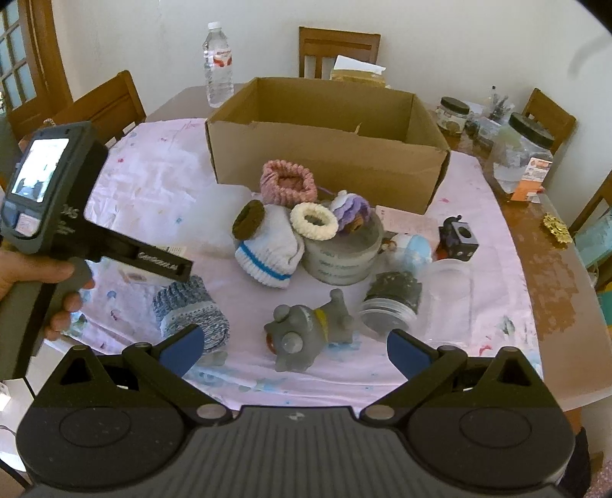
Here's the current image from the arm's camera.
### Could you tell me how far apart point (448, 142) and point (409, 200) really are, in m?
Approximately 0.315 meters.

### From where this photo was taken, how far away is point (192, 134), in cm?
I'd estimate 49.4 centimeters.

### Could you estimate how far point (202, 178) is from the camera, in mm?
It's 402 millimeters away.

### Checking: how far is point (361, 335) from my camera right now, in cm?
About 25.2 centimeters.

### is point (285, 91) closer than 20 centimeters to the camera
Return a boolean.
False

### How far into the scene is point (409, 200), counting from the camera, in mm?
It's about 337 millimeters away.

